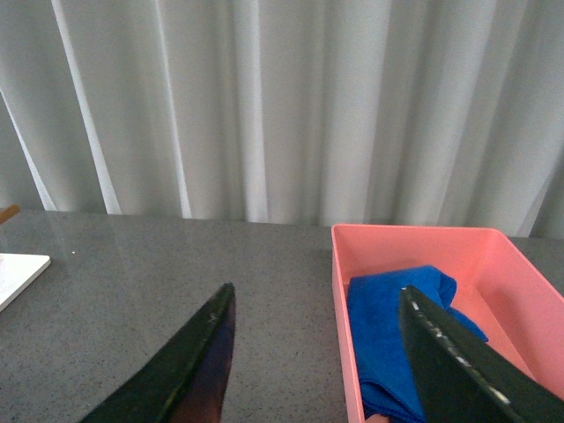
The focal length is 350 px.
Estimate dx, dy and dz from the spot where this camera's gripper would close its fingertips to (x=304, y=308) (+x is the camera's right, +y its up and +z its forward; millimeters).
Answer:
(24, -113, 409)

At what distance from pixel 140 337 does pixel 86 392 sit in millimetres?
87

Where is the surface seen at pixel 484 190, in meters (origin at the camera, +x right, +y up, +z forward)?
(0.398, 0.050, 0.688)

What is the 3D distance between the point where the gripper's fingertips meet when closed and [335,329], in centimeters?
40.5

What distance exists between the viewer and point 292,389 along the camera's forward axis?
1.305ft

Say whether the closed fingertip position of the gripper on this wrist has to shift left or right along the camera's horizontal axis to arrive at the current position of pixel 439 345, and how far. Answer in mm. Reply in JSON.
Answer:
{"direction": "right", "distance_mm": 27}

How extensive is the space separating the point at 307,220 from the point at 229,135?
24.1 centimetres

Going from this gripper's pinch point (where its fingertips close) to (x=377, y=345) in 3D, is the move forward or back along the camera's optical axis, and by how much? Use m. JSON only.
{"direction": "forward", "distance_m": 0.327}

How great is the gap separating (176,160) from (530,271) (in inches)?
23.43

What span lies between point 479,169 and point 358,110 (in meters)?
0.278

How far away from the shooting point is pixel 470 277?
21.44 inches

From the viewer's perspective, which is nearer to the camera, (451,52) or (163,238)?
(451,52)

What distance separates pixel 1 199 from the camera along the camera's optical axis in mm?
781

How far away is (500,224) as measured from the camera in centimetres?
68.6

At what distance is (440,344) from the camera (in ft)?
0.253

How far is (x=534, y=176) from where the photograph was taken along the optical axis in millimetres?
610

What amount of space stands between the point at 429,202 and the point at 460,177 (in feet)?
0.232

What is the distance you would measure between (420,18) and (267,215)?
43.0cm

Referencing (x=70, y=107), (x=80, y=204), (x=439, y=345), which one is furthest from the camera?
(x=80, y=204)

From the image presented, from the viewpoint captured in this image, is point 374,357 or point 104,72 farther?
point 104,72

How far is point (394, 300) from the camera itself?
437 millimetres

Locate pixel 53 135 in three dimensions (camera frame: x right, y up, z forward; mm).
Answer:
(-458, 161, 695)

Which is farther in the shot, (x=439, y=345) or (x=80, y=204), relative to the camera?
(x=80, y=204)

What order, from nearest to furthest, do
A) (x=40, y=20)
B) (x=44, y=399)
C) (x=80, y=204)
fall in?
1. (x=44, y=399)
2. (x=40, y=20)
3. (x=80, y=204)

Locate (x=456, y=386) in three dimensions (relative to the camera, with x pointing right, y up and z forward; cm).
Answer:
(3.6, -3.6, 7.2)

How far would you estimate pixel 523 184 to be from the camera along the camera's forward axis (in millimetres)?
628

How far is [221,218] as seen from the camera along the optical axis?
2.526 feet
